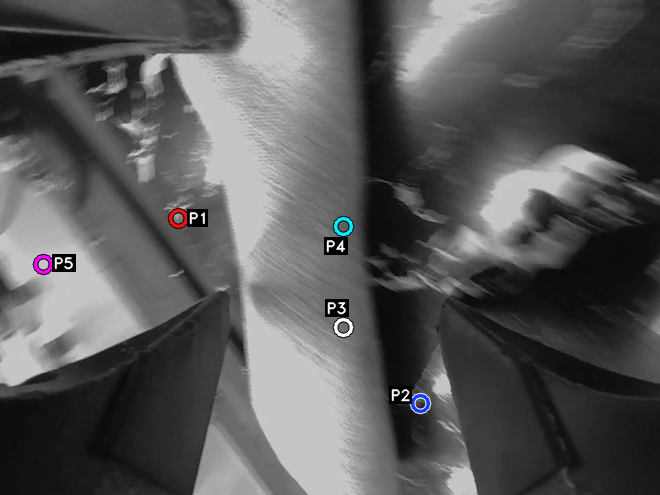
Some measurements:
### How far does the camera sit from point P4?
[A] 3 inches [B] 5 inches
B

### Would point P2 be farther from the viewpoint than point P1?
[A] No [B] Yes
A

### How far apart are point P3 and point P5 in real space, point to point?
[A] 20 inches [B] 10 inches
A

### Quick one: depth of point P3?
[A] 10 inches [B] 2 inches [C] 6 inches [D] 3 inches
C

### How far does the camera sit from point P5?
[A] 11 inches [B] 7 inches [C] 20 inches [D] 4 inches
C

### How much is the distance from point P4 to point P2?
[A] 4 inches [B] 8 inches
A

